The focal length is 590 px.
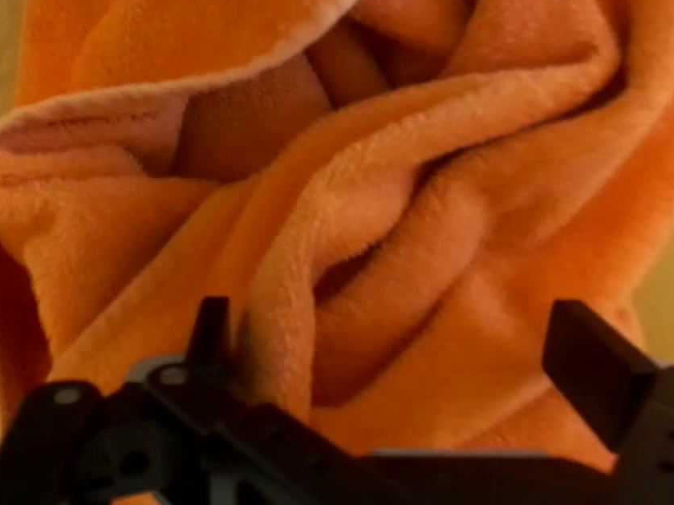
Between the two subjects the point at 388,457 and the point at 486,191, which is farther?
the point at 486,191

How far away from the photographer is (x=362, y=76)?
216 millimetres

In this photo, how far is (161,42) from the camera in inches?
6.89

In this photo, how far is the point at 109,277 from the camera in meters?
0.172

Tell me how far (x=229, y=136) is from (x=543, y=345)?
0.413ft

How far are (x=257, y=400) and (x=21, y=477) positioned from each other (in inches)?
2.60

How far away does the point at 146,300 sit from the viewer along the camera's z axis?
16.7cm

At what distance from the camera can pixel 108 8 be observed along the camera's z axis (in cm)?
18.9

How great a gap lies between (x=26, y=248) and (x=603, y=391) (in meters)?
0.157

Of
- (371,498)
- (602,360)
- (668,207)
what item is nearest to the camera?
(371,498)

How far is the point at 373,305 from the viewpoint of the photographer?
0.551 feet

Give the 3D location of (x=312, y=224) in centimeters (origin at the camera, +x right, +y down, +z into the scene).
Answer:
(-0.6, -0.7, 15.0)

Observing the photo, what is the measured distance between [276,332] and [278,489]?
0.210 feet

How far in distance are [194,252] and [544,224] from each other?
0.103 meters

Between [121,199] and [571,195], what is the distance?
0.132 m

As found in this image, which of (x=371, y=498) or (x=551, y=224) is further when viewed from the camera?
(x=551, y=224)

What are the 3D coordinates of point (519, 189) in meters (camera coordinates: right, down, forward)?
(0.051, -0.018, 0.172)

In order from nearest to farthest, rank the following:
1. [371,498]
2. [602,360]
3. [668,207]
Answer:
[371,498] → [602,360] → [668,207]

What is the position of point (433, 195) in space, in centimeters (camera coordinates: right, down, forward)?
(2.7, -1.6, 16.9)

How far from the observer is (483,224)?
17.4 centimetres

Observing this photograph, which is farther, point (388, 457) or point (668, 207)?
point (668, 207)

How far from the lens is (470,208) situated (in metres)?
0.170

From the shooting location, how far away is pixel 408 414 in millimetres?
165
